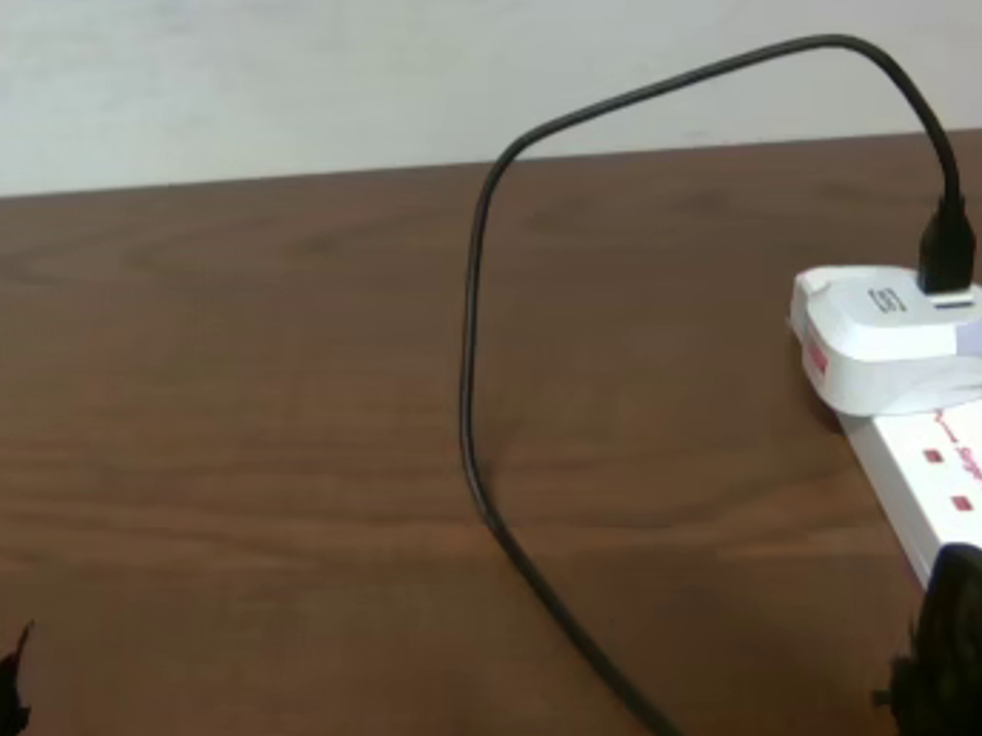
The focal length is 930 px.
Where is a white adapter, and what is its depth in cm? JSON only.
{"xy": [909, 349], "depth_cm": 31.6}
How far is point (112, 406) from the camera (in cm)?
41.9
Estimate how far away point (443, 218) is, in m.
0.538
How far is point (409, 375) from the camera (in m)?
0.412
